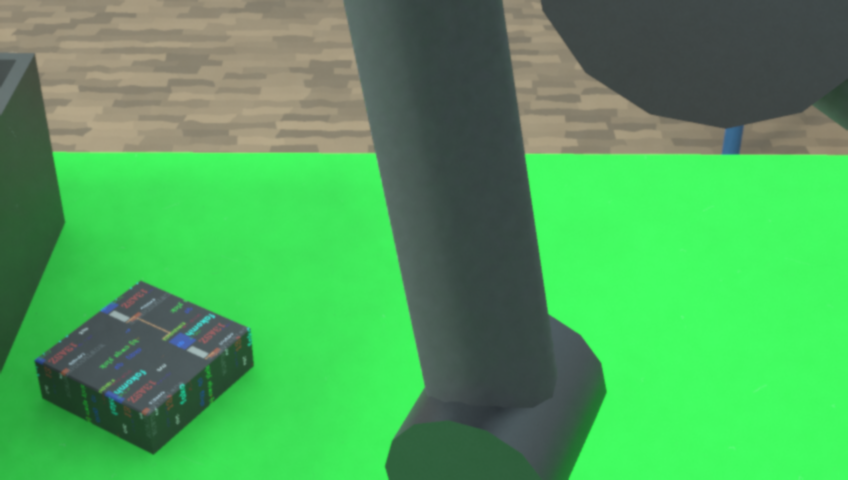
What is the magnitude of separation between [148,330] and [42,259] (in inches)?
4.83

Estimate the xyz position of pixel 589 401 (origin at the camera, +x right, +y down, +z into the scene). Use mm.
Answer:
(57, 55, 479)

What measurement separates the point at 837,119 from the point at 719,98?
0.04m

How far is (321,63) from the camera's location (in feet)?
8.22

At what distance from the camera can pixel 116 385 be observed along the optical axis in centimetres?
71.6

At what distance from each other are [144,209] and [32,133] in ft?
0.34

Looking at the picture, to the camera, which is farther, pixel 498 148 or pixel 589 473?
pixel 589 473

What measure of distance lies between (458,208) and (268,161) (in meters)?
0.55

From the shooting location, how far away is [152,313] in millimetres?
764

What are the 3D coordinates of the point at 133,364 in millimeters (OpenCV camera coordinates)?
(-151, 65, 729)

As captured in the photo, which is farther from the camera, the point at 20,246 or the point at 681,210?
the point at 681,210

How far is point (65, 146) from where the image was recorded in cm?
227.5

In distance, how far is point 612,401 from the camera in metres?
0.75

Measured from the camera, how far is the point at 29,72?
31.66 inches

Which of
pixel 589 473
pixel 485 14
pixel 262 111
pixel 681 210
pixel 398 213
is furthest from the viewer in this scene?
pixel 262 111

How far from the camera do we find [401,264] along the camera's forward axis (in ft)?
1.43

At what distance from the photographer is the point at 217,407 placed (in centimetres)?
74.5

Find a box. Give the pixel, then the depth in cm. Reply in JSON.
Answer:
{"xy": [145, 365], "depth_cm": 72.9}
